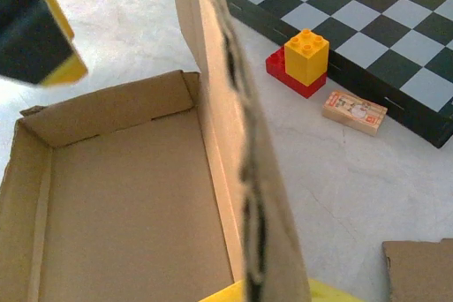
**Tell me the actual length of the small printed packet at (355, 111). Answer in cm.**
5.9

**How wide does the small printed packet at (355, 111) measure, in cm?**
3.2

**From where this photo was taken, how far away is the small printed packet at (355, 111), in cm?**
34.8

